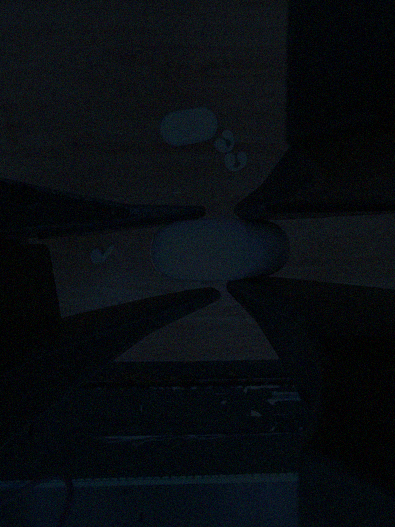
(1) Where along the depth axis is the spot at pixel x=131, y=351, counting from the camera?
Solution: approx. 45.3 cm
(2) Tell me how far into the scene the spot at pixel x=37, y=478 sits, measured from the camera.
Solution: approx. 46.3 cm
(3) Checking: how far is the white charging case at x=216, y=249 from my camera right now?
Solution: approx. 12.2 cm
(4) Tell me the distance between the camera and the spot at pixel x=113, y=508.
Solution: approx. 47.9 cm
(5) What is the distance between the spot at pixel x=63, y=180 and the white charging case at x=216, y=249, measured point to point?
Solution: approx. 35.7 cm
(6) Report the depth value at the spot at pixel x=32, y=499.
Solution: approx. 47.2 cm
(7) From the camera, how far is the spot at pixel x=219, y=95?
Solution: approx. 41.5 cm
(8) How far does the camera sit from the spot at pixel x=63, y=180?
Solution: approx. 42.1 cm
